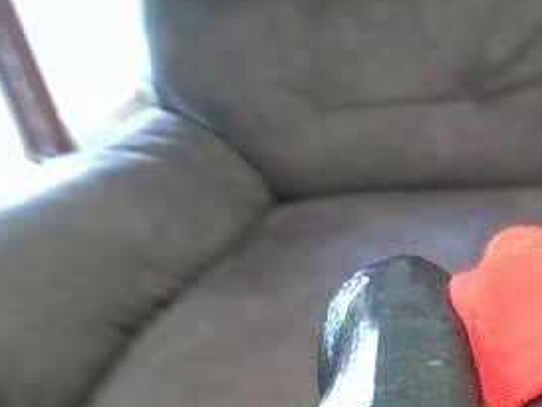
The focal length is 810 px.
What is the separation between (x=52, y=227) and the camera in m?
0.900

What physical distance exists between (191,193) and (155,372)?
261 millimetres

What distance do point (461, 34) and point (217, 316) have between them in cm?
44.3

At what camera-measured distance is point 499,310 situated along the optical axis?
2.76 inches

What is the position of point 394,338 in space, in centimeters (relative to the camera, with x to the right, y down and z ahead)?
(1.0, 1.1, 6.6)

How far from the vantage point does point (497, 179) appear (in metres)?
0.949

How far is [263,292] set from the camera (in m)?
0.847

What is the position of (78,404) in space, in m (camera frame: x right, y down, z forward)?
(-0.180, 0.192, 0.807)

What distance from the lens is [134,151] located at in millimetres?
1059

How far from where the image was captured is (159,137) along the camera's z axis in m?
1.098

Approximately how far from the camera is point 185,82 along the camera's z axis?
3.743ft

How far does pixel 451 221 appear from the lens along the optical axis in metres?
0.866

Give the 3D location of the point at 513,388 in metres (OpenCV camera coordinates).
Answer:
(0.019, 0.015, 0.062)

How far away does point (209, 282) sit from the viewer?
0.908 m
